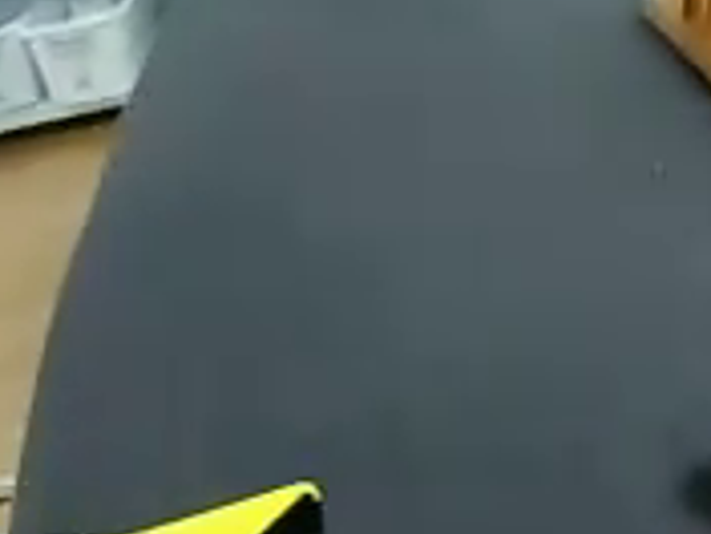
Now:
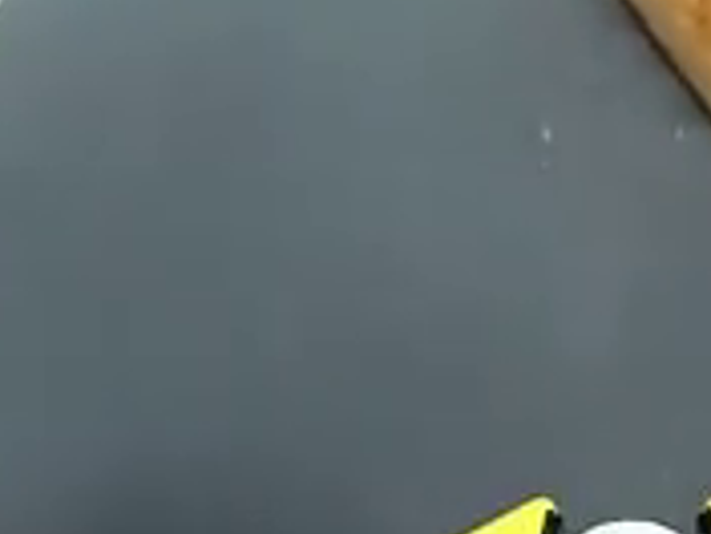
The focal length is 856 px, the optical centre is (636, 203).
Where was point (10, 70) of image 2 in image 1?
[177, 125]
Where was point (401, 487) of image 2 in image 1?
[602, 389]
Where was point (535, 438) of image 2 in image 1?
[688, 355]
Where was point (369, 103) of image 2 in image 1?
[514, 149]
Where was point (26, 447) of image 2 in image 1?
[290, 389]
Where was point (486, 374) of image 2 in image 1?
[647, 319]
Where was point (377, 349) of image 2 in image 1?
[566, 308]
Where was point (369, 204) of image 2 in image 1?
[535, 217]
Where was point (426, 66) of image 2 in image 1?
[551, 123]
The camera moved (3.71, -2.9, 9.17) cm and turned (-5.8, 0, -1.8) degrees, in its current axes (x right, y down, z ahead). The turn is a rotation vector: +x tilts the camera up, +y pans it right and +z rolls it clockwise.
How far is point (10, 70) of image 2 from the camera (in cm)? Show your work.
Match in image 1: (177, 125)
Lens distortion: too large to triangulate
Estimated depth ≈ 29.1 cm
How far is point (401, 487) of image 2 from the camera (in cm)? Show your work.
Match in image 1: (602, 389)
Lens distortion: too large to triangulate
Estimated depth ≈ 16.6 cm
